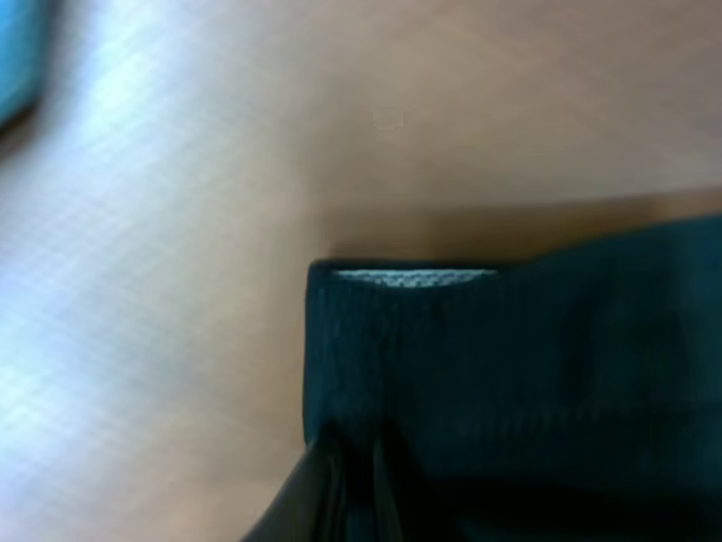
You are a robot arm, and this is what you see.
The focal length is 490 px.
Is the gap between the camera and point (262, 274) smaller than 50mm? Yes or no?
No
Is the gap between the camera and point (354, 441) smaller than 60mm? Yes or no?
No
Is the gap between the camera and point (618, 312) smaller than 200mm? Yes or no?
Yes
